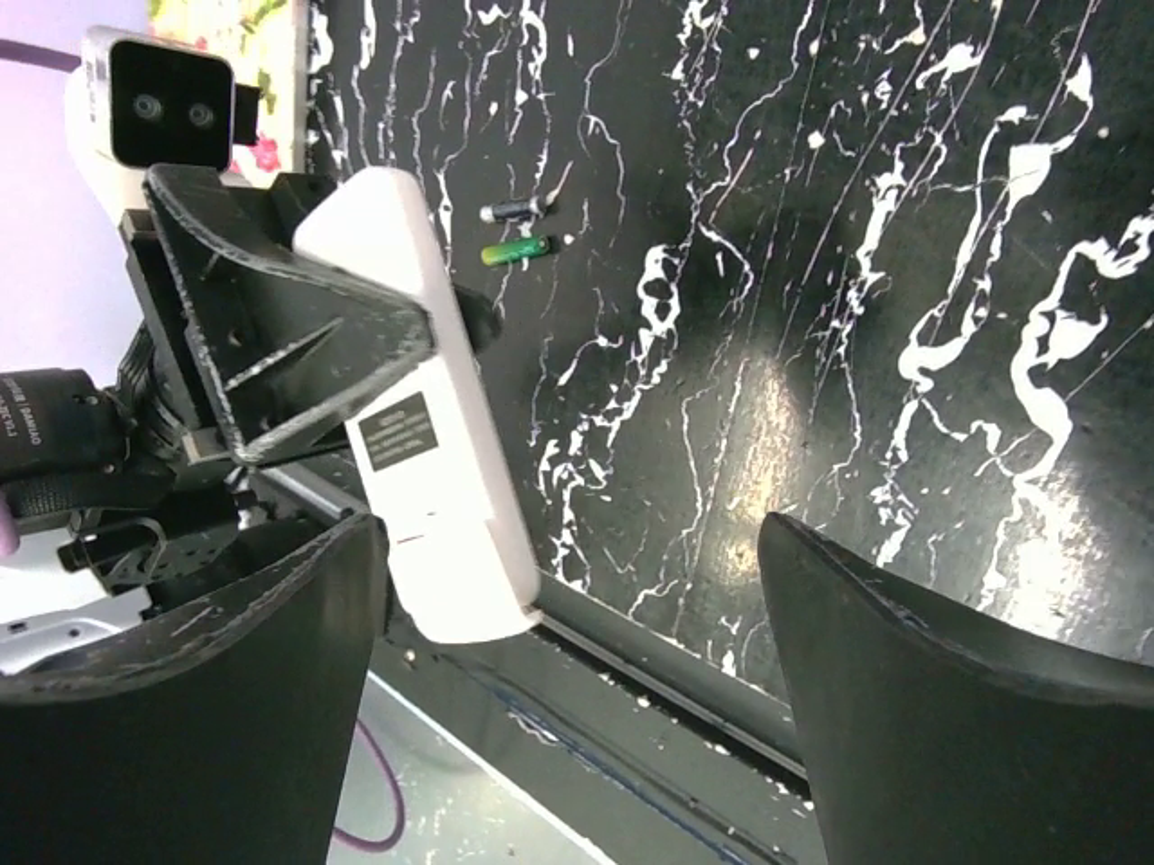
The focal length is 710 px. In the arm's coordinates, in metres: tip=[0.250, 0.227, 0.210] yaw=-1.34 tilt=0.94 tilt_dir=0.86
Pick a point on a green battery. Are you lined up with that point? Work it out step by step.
Green battery: pixel (527, 247)
Going straight down, the gripper lands at: (869, 427)
Gap right in the picture ~ -0.181 m
Gap up in the picture ~ 0.087 m
Picture right, in the arm's axes = (cos(yaw), sin(yaw)) = (cos(-1.34), sin(-1.34)) = (0.229, -0.973)
Picture up, in the arm's axes = (-sin(yaw), cos(yaw)) = (0.973, 0.229)
Move = gap right * picture right + gap up * picture up = -0.181 * (0.229, -0.973) + 0.087 * (0.973, 0.229) = (0.043, 0.196) m
New position = tip + move = (0.250, 0.227) + (0.043, 0.196) = (0.293, 0.423) m
Length of the move = sqrt(0.043**2 + 0.196**2) = 0.201 m
Lined up (within 0.02 m)? 0.201 >= 0.02, so no
